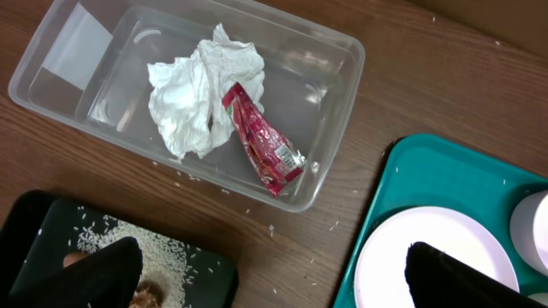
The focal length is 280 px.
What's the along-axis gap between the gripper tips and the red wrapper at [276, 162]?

23.4cm.

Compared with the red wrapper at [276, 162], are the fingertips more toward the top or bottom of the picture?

Bottom.

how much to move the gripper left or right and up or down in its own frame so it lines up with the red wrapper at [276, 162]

Right: 0.2cm / down: 8.7cm.

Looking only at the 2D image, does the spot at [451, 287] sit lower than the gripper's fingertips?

Yes.

